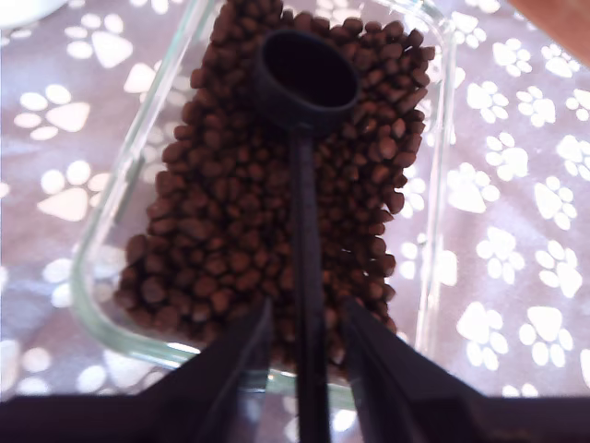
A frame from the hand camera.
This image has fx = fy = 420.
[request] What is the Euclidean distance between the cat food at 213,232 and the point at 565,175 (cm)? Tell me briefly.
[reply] The distance is about 23.7 centimetres.
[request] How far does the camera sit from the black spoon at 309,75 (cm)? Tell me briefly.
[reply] Maybe 18.4 centimetres.
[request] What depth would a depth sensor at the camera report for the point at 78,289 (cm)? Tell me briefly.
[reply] 12.2 centimetres.
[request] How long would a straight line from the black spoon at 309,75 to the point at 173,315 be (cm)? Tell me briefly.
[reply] That's roughly 11.5 centimetres.
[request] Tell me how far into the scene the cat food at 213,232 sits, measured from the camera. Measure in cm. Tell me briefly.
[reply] 16.1 centimetres or so.
